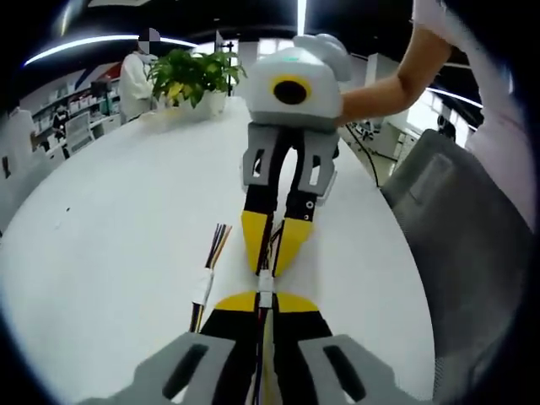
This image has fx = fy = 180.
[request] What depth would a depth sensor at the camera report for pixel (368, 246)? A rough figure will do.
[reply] I'd say 7 inches.
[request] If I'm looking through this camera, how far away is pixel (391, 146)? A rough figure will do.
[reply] Depth: 105 inches.
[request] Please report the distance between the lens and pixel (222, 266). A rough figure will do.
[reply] It's 6 inches away.
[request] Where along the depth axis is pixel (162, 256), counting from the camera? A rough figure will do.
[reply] Close to 6 inches.
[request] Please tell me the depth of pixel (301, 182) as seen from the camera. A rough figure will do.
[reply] It's 5 inches away.
